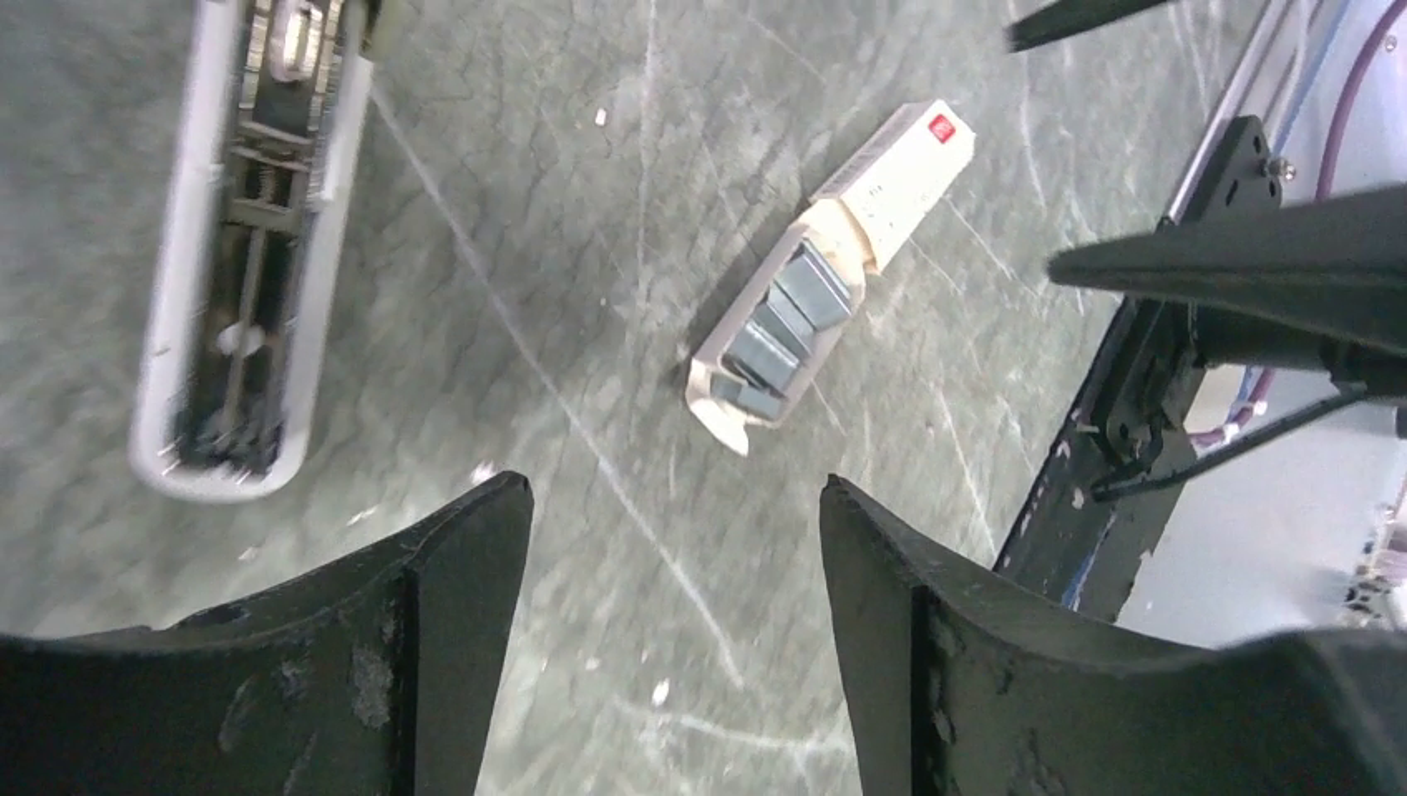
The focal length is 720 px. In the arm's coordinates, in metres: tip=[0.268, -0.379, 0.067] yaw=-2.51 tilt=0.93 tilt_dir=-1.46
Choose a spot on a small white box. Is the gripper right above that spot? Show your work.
Small white box: at (896, 174)
Spot straight below the gripper: (565, 444)
Gap right in the image ≈ 0.101 m
Gap up in the image ≈ 0.079 m
Image right, in the arm's axes = (cos(yaw), sin(yaw)) = (cos(-2.51), sin(-2.51)) = (-0.807, -0.590)
Image up, in the arm's axes = (-sin(yaw), cos(yaw)) = (0.590, -0.807)
Move = gap right * image right + gap up * image up = 0.101 * (-0.807, -0.590) + 0.079 * (0.590, -0.807) = (-0.035, -0.123) m
Target = tip + move = (0.268, -0.379) + (-0.035, -0.123) = (0.233, -0.502) m
Length of the move = sqrt((-0.035)^2 + (-0.123)^2) = 0.128 m
Lined up (within 0.02 m)? 0.128 >= 0.02, so no
